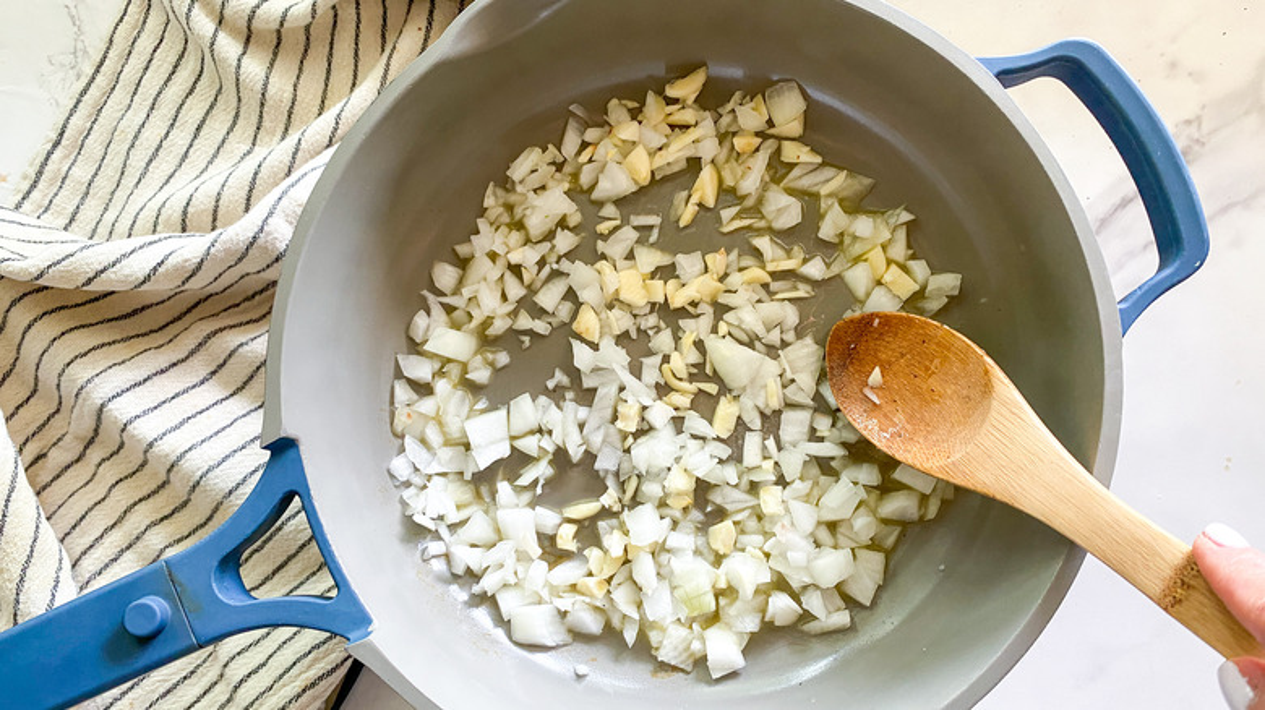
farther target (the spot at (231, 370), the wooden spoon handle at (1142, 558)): The spot at (231, 370)
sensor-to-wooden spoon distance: 390 millimeters
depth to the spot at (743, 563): 436 millimeters
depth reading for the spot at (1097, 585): 458 millimeters
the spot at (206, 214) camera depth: 444 millimeters
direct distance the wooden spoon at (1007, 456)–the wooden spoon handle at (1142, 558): 50 millimeters
